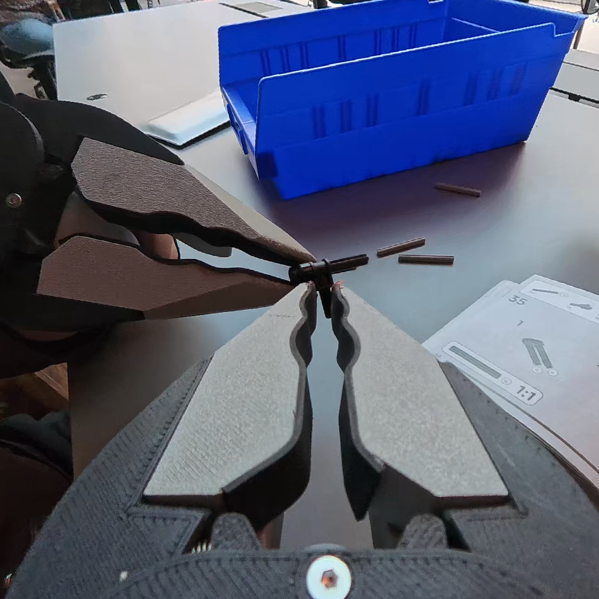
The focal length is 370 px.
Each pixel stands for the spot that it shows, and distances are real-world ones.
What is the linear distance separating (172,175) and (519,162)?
342 millimetres

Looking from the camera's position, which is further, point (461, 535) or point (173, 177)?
point (173, 177)

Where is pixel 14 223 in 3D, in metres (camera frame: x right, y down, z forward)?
(-0.105, -0.027, 0.150)

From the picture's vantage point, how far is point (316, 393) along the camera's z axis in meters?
0.204

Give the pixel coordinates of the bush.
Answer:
(323,279)

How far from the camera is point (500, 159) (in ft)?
1.200

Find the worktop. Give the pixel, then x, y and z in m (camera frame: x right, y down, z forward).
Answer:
[556,240], at (0.194, -0.043, 0.268)

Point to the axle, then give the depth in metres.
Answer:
(344, 262), 0.150 metres

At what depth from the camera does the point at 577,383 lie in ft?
0.538

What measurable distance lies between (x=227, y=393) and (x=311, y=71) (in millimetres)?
270

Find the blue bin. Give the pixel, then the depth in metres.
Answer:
[388,106], 0.315 metres

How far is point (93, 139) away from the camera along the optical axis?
156 millimetres

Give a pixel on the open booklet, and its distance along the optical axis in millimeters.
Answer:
(580, 385), 163 millimeters

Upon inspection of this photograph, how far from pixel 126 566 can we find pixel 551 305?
23.0cm

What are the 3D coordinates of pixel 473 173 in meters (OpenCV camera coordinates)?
(0.168, -0.119, 0.352)

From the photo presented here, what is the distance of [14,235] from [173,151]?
14.04 inches

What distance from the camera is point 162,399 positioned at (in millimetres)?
85

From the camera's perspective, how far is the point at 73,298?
14.8 centimetres

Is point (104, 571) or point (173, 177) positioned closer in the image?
point (104, 571)

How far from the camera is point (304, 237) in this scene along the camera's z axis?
1.022 feet

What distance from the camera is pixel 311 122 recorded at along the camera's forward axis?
30.7cm
